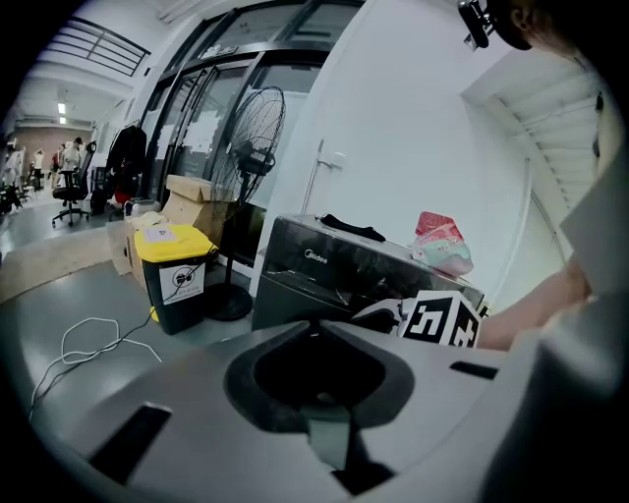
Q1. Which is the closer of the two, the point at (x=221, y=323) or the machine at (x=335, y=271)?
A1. the machine at (x=335, y=271)

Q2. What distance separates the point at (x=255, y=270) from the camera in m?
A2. approximately 1.237 m

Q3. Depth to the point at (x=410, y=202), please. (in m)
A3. approximately 0.870 m

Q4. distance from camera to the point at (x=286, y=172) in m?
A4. approximately 0.935 m

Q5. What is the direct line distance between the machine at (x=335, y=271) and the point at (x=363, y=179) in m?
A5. approximately 0.837 m

